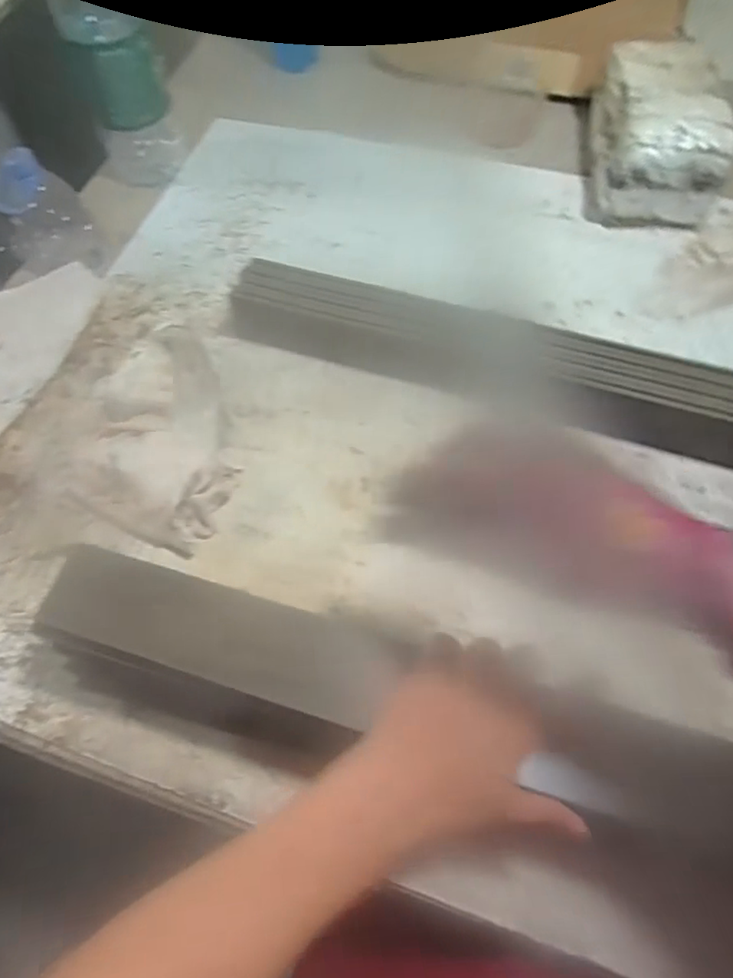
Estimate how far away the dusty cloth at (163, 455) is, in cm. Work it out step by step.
Opposite edges: (202, 339), (118, 528)
Real size ≈ 19.9 cm
Size in pixels = sqrt((202 - 118)^2 + (528 - 339)^2) = 207 px
Focal length ≈ 590 px
Depth = focal length * real size / size in pixels = 590 * 19.9 / 207 = 56.7 cm
